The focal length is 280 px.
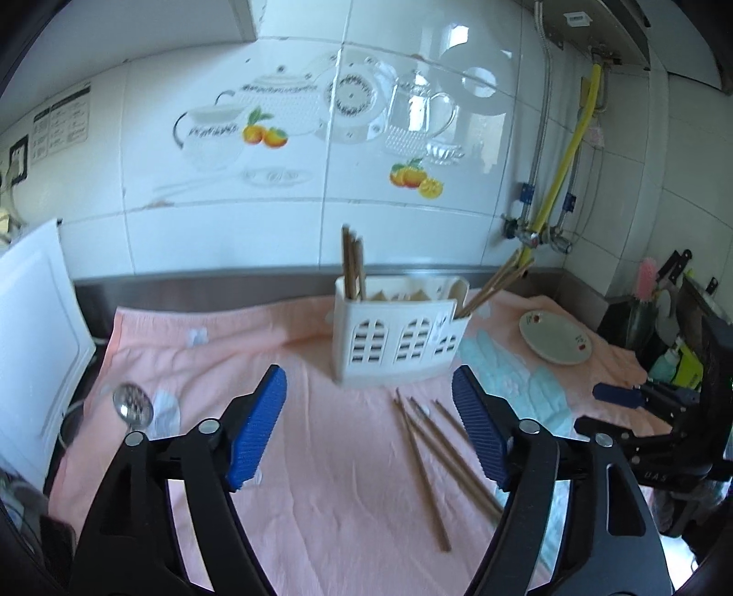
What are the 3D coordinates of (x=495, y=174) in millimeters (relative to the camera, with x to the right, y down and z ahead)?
(238, -229, 459)

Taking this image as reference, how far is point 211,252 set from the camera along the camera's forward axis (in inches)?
15.25

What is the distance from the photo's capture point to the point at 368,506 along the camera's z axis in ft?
0.777

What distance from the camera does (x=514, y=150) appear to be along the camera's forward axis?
1.445ft

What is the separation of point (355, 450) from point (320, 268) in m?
0.280

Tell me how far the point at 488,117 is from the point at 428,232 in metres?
0.248

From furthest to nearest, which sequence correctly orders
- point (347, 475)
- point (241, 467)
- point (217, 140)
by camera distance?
point (217, 140) > point (347, 475) > point (241, 467)

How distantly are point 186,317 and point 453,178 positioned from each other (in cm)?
50.6

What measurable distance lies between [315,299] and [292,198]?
0.162 m

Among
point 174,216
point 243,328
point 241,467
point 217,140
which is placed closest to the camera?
point 241,467

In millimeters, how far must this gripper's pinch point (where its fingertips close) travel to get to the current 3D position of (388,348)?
238

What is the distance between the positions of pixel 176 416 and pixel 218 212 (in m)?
0.292

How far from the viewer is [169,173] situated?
11.95 inches

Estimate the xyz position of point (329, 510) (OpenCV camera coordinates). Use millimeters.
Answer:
(-41, 220, 228)

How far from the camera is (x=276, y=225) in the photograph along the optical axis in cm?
40.1

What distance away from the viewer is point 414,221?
1.528 feet

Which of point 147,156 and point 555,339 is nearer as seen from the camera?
point 147,156

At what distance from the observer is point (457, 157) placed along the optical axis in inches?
16.69

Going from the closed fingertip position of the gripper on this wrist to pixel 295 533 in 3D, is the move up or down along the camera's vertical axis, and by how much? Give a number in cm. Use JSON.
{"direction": "down", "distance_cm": 19.7}

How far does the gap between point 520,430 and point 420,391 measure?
34.3cm

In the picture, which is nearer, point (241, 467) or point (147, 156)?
point (241, 467)

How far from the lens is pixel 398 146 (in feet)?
1.277

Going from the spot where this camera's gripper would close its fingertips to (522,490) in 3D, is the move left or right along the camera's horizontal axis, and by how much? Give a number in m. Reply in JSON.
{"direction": "right", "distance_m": 0.037}

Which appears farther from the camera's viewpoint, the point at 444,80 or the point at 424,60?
the point at 444,80

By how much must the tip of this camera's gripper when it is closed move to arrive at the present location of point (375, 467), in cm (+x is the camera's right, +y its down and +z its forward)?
(0.8, 16.1, 15.1)

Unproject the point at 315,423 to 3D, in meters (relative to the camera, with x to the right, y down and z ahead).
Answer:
(-0.068, 0.159, 0.325)

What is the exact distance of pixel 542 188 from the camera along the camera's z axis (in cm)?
50.3
